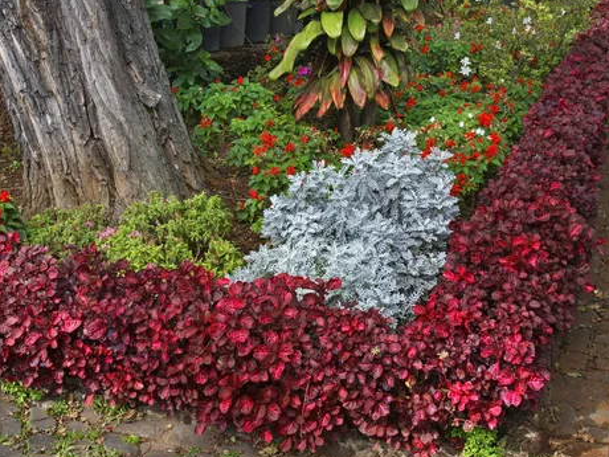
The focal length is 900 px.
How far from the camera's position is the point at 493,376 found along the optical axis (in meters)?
3.57

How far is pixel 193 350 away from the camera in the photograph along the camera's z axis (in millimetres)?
3591

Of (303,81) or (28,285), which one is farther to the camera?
(303,81)

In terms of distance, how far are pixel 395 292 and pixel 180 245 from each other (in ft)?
3.83

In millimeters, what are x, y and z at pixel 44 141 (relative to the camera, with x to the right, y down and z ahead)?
(-1460, -490, 5061)

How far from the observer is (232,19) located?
8.24m

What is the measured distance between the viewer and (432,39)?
28.7ft

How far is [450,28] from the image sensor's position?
9.21 meters

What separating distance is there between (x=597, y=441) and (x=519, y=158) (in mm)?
2153

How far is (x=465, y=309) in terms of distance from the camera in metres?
3.76

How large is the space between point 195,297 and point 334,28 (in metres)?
2.84

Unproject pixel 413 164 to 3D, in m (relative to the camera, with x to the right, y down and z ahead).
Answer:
(0.61, -0.36, 5.06)

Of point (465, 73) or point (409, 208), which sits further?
point (465, 73)

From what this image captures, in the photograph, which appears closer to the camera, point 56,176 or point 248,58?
point 56,176

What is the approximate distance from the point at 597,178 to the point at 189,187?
2.54 m

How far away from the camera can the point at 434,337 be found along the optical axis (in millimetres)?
3672

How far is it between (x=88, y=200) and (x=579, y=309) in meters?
2.85

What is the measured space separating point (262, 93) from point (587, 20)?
569 centimetres

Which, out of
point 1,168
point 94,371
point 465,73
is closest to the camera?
point 94,371

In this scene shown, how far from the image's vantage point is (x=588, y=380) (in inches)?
173

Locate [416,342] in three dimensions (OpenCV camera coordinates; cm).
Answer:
(45, 46, 364)

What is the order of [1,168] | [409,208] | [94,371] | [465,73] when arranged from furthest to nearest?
[465,73] > [1,168] > [409,208] > [94,371]

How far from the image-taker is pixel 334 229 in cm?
485
